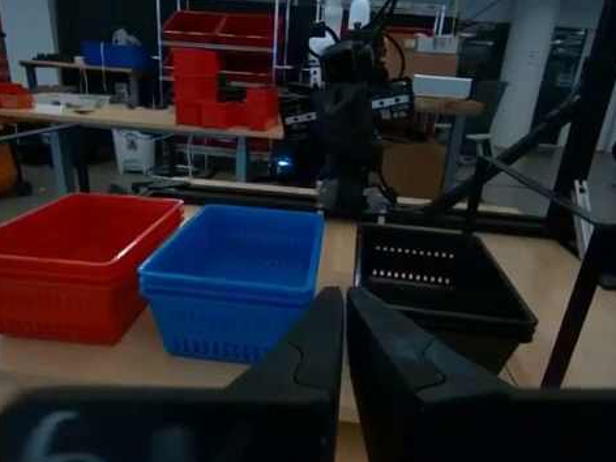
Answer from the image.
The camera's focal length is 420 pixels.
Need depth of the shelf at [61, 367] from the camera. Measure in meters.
0.284 meters
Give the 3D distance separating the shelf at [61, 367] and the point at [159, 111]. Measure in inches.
111.0 inches
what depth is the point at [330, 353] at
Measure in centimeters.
7.0 centimeters
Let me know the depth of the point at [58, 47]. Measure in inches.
177.4 inches
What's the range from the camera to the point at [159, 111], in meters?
2.829 meters
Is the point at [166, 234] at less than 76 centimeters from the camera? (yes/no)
yes
